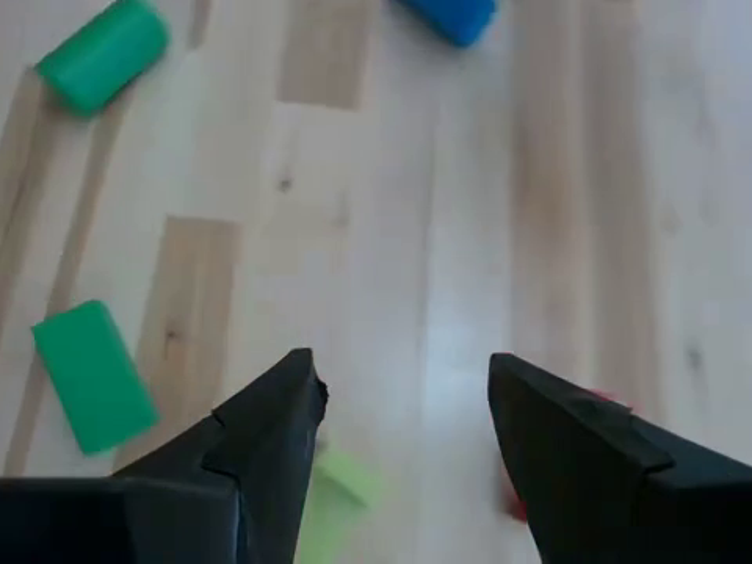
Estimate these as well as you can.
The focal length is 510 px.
Operator: The green block @ 102,390 sideways from the fingers: how far? (in inches)
Robot: 4.6 inches to the left or so.
Operator: Check: the green cylinder lies to the left of the end effector? (Y/N)
Robot: Y
